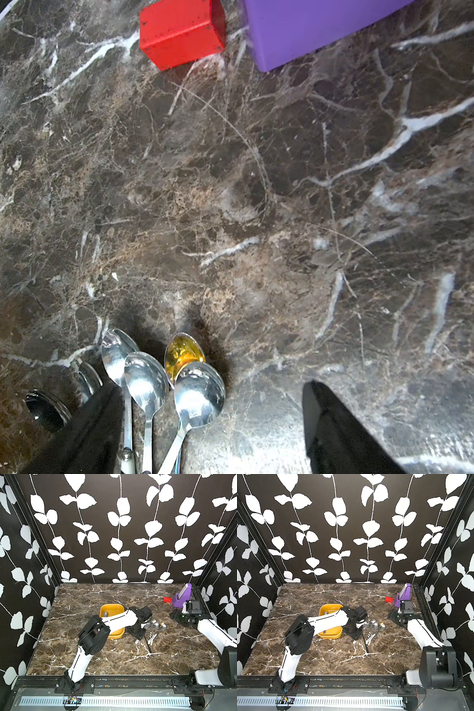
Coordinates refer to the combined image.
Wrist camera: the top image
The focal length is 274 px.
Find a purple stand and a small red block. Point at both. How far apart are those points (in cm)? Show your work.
Purple stand: pixel (308, 19), depth: about 15.9 cm
Small red block: pixel (182, 26), depth: about 19.0 cm
Gap across the image: about 7.9 cm
Depth gap = 19.0 - 15.9 = 3.1 cm
Straight-line distance = sqrt(gap across the image^2 + depth gap^2) = sqrt(7.9^2 + 3.1^2) = 8.5 cm
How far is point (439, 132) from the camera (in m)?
0.154
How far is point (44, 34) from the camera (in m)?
0.291
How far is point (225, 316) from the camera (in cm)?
19.9
